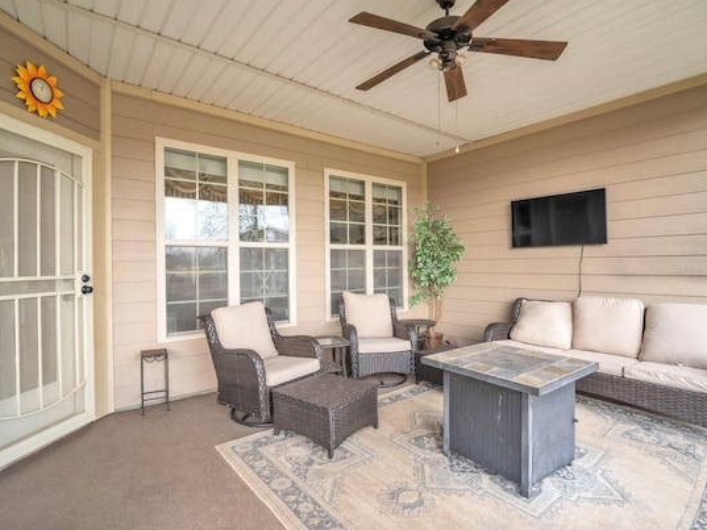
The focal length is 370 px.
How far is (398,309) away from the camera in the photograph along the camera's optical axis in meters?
5.49

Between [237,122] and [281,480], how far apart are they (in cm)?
344

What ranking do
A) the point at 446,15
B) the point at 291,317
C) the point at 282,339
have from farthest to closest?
the point at 291,317
the point at 282,339
the point at 446,15

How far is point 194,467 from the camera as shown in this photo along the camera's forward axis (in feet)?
7.78

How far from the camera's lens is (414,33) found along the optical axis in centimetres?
202

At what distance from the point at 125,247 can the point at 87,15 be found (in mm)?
1769

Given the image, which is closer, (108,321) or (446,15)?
(446,15)

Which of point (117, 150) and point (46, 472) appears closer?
point (46, 472)

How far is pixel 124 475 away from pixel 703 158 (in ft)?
16.9

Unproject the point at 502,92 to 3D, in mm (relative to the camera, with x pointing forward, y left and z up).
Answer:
(3535, -1424, 1653)

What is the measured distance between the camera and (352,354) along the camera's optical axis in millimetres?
3806

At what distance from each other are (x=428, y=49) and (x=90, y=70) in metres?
2.74

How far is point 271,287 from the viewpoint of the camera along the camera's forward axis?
13.9ft

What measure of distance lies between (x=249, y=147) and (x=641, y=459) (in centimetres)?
427

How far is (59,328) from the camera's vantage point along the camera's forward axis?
2803 mm

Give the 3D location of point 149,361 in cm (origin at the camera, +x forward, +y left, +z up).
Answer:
(343, 190, -89)

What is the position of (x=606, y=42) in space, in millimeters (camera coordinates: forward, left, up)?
(2737, -1872, 1649)

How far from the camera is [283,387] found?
2814mm

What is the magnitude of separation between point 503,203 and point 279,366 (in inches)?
136

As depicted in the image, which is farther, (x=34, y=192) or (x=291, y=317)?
(x=291, y=317)

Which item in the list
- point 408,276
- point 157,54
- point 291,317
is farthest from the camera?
point 408,276

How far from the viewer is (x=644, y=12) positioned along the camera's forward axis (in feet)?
7.90

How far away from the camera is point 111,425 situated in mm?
2985
